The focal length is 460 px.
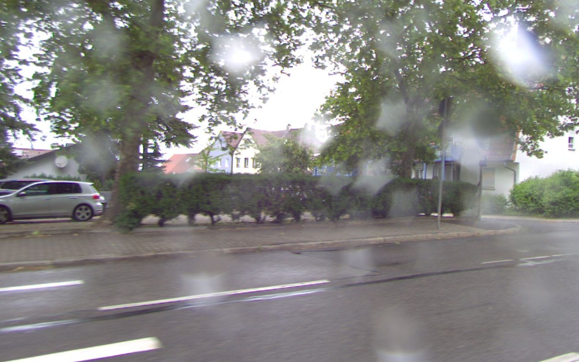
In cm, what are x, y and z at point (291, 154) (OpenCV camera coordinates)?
(13, -155, 2800)

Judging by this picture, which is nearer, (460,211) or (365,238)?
(365,238)

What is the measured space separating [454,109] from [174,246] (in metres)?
9.67

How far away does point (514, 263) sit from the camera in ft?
25.2

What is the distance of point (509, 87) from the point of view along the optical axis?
571 inches

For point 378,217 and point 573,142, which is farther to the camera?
point 573,142

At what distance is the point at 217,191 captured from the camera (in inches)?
447

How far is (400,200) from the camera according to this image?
570 inches

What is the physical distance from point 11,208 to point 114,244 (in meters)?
8.91

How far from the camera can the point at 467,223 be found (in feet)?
43.9

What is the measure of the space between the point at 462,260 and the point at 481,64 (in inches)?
249

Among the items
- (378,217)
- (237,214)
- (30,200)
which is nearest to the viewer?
(237,214)

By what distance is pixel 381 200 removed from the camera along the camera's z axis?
14213mm

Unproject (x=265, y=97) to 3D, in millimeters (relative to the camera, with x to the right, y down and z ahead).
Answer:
(-789, -2661, 14991)

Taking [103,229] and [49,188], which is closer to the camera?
[103,229]

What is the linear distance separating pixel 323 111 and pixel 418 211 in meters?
6.17

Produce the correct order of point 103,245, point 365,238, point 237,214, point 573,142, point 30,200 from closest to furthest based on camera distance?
point 103,245 → point 365,238 → point 237,214 → point 30,200 → point 573,142

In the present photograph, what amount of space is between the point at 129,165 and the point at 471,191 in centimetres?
1138

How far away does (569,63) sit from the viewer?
14.9 m

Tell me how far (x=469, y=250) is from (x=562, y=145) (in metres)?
26.8

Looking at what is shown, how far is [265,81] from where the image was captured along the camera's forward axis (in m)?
12.7

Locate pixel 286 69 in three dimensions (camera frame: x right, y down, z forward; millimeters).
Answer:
(-93, -3707, 15633)

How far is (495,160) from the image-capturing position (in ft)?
98.8
